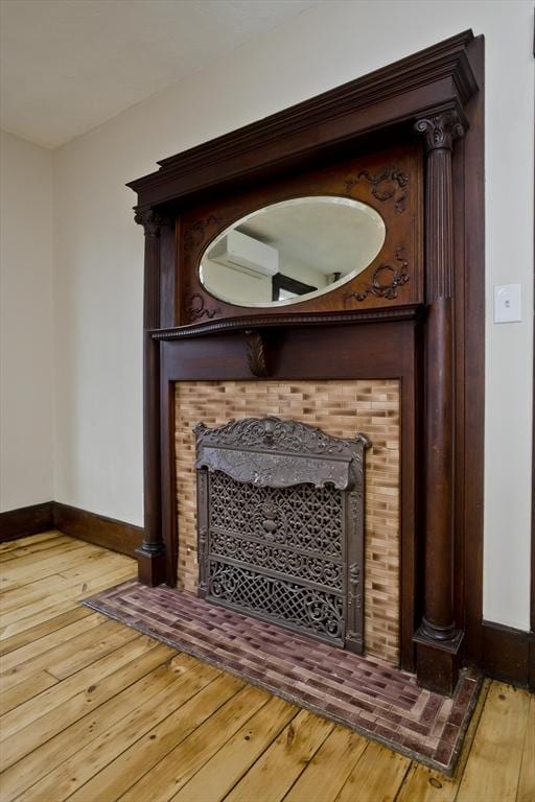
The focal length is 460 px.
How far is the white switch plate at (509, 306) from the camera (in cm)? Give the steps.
Endpoints: (507, 284), (507, 323)
Actual size ≈ 13.8 cm
Apparent size = 323 - 284 = 39 px
Depth = focal length · actual size / apparent size = 460 · 13.8 / 39 = 162.8 cm
